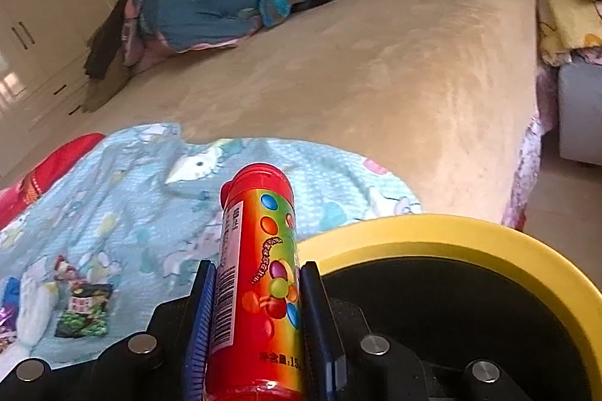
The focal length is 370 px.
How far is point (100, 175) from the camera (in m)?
0.630
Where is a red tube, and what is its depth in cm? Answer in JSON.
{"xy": [255, 378], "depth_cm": 8.0}
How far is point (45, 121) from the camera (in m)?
2.537
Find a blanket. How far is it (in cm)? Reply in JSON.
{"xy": [147, 247], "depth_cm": 36.7}
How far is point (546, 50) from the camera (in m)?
0.564
